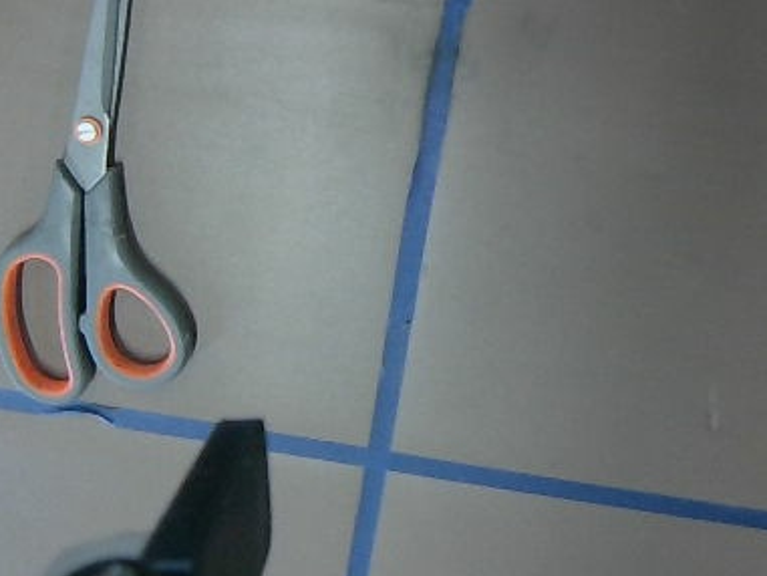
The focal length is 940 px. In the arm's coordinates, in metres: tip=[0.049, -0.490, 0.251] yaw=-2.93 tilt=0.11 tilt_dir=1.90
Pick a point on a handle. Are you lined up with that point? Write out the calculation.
Handle: at (115, 264)
Spot straight below the gripper: (514, 78)
Offset right in the image: about -0.179 m
Offset up in the image: about -0.082 m
Image right, in the arm's axes = (cos(yaw), sin(yaw)) = (cos(-2.93), sin(-2.93)) = (-0.978, -0.210)
Image up, in the arm's axes = (-sin(yaw), cos(yaw)) = (0.210, -0.978)
Move = offset right * image right + offset up * image up = -0.179 * (-0.978, -0.210) + (-0.082) * (0.210, -0.978) = (0.158, 0.118) m
Target = tip + move = (0.049, -0.490) + (0.158, 0.118) = (0.207, -0.372) m
Distance to move = sqrt(0.158^2 + 0.118^2) = 0.197 m
Lined up (within 0.02 m)? 0.197 >= 0.02, so no
